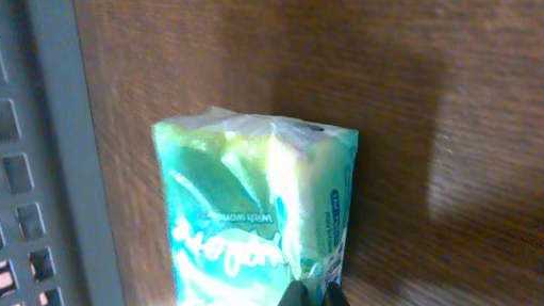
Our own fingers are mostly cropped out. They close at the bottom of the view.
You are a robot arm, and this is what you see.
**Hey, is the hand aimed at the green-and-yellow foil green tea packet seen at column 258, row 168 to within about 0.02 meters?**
No

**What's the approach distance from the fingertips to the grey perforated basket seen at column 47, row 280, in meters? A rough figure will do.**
Approximately 0.13 meters.

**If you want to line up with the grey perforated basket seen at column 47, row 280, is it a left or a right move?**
The grey perforated basket seen at column 47, row 280? left.

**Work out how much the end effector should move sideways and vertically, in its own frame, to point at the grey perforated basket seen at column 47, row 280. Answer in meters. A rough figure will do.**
It's 0.21 meters left and 0.12 meters down in the gripper's frame.

